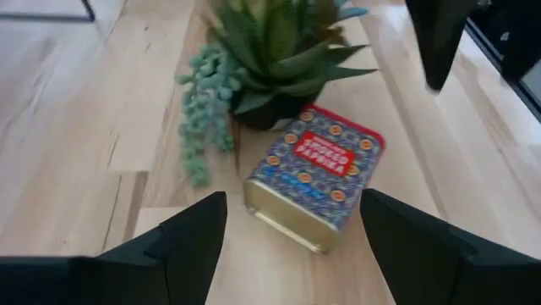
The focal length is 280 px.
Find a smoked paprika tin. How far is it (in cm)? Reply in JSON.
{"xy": [305, 183], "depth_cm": 16.6}
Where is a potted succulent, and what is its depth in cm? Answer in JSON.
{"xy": [265, 85], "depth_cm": 18.8}
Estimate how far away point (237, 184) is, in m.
0.214
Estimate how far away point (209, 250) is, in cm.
8.3
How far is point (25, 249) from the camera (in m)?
0.178
